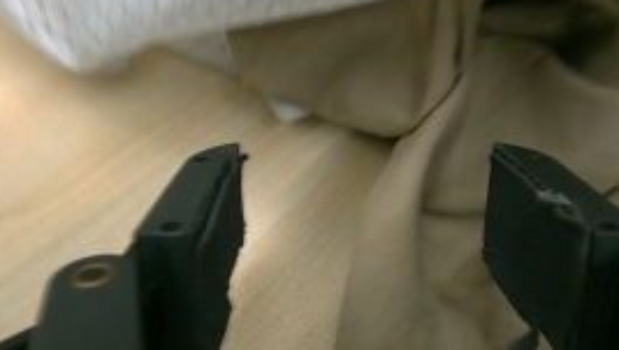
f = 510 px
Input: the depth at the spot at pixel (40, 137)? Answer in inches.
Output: 5.8
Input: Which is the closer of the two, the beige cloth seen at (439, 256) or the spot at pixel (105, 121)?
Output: beige cloth seen at (439, 256)
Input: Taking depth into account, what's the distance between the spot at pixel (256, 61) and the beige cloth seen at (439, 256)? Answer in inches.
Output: 3.1
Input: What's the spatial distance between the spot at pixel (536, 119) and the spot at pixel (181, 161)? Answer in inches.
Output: 4.1
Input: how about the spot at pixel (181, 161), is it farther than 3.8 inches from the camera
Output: Yes
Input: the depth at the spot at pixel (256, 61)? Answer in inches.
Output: 6.0
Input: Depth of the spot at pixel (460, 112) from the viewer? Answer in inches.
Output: 5.3
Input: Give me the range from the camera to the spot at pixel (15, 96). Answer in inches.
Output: 6.0
